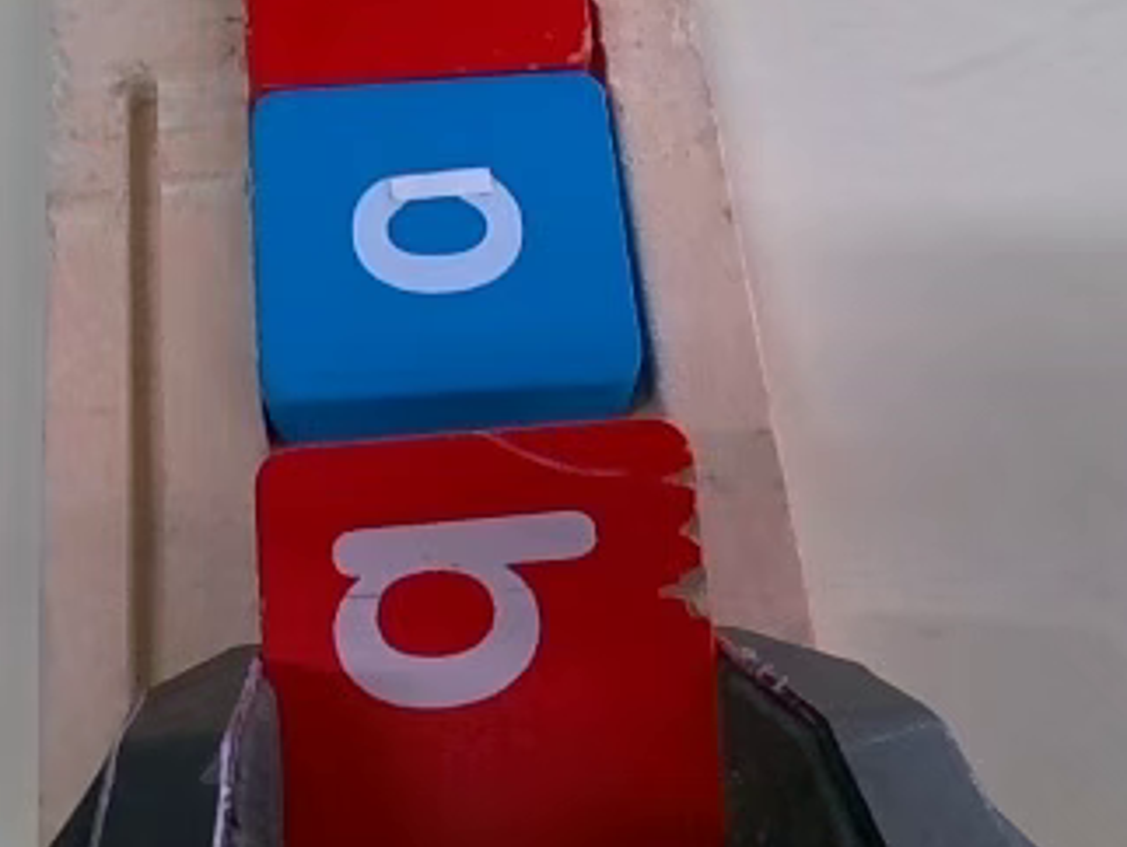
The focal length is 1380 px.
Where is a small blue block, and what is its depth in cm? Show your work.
Location: (446, 288)
Opposite edges: (255, 269), (628, 240)
Span in the image = √((628 − 255)² + (269 − 240)²) = 374 px
True span ≈ 3.1 cm
Depth = focal length × true span ÷ span in the image = 1380 × 3.1 ÷ 374 = 11.4 cm
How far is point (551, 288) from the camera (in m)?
0.11
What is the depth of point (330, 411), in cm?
11.0
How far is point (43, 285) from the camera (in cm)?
12.3
